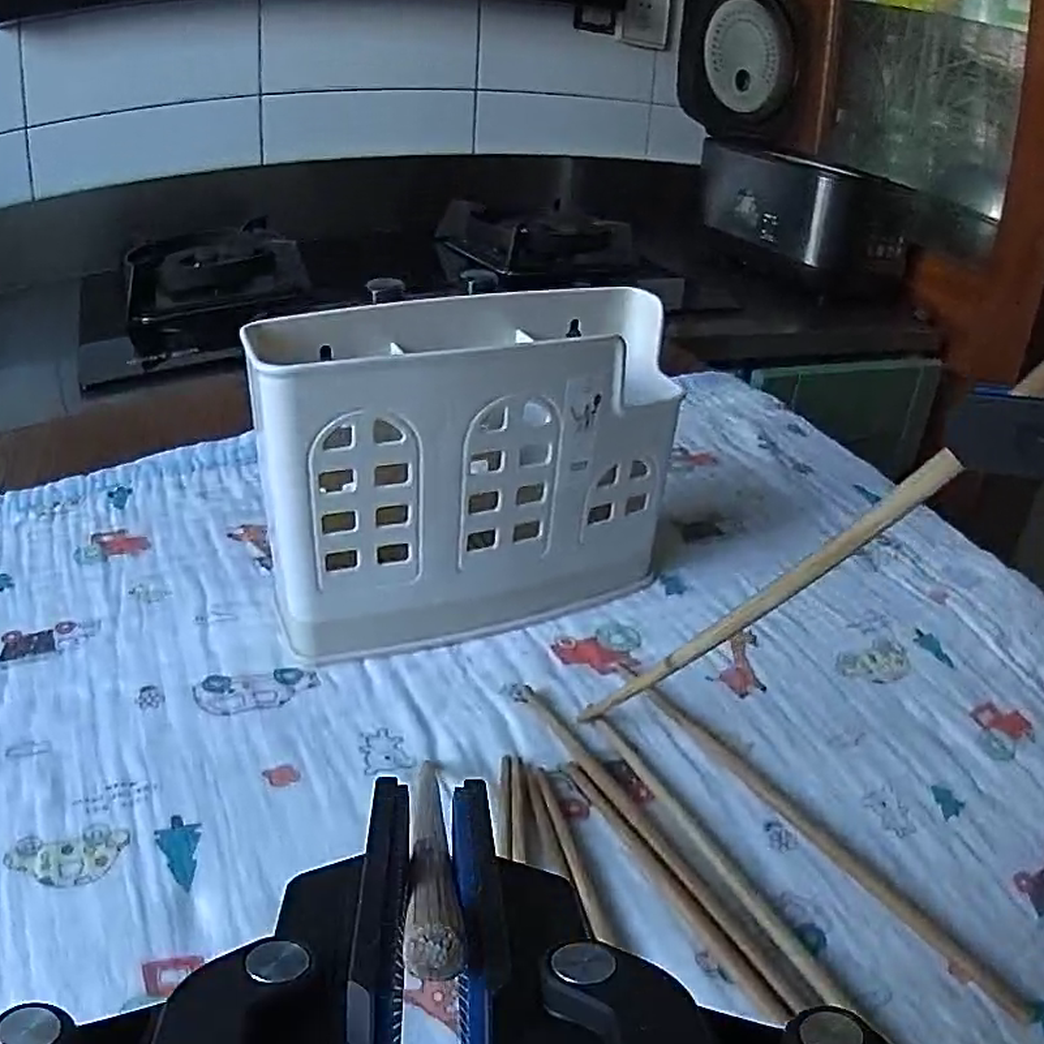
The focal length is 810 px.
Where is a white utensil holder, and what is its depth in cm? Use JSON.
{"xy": [463, 462], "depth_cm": 32.0}
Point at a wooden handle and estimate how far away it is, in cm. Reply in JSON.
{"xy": [746, 773], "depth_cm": 30.4}
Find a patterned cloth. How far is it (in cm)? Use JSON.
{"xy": [14, 750], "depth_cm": 31.4}
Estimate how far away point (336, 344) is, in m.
0.333
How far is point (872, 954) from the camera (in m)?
0.238
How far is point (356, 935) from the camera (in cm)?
8.0
